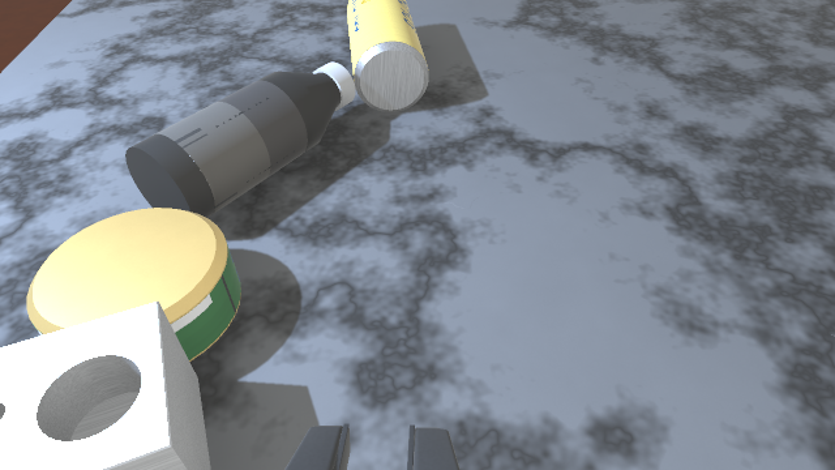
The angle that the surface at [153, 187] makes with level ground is 90°.
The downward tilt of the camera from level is 42°.
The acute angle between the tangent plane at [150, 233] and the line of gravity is 90°.
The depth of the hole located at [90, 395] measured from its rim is 0.9 in.
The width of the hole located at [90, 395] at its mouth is 1.2 in.
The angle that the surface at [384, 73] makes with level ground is 90°.
